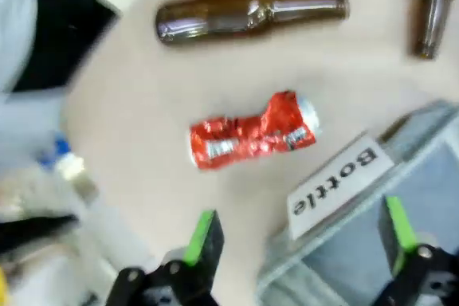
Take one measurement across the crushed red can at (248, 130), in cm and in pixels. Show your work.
Actual size ≈ 12.2 cm
Endpoints: (191, 144), (316, 114)
Size in the image = √((316 - 191)² + (144 - 114)²) = 129 px
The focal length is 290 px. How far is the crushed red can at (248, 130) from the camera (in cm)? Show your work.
Distance = focal length · actual size / size in the image = 290 · 12.2 / 129 = 27.4 cm
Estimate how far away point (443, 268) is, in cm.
7.5
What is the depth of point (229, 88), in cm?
31.7
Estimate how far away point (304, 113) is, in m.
0.254
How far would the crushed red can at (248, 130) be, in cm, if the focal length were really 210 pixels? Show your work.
Distance = focal length · actual size / size in the image = 210 · 12.2 / 129 = 19.9 cm
